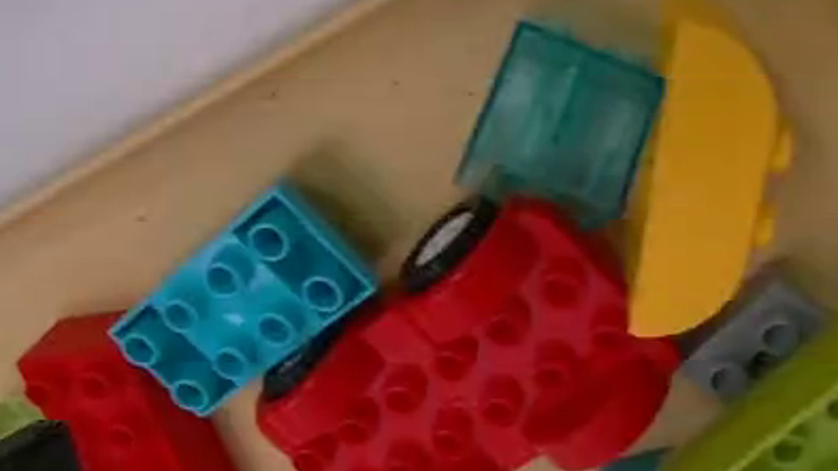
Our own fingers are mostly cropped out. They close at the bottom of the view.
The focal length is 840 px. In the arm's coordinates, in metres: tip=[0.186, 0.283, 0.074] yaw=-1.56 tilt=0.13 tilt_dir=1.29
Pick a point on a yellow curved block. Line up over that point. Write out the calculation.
Yellow curved block: pixel (706, 169)
Going straight down, the gripper lands at: (534, 163)
Error right in the image ~ 0.032 m
Error up in the image ~ 0.005 m
Image right, in the arm's axes = (cos(yaw), sin(yaw)) = (cos(-1.56), sin(-1.56)) = (0.011, -1.000)
Image up, in the arm's axes = (-sin(yaw), cos(yaw)) = (1.000, 0.011)
Move = error right * image right + error up * image up = 0.032 * (0.011, -1.000) + 0.005 * (1.000, 0.011) = (0.005, -0.032) m
New position = tip + move = (0.186, 0.283) + (0.005, -0.032) = (0.191, 0.251) m
Distance to move = sqrt(0.005**2 + (-0.032)**2) = 0.032 m
Lined up already (within 0.02 m)? 0.032 >= 0.02, so no
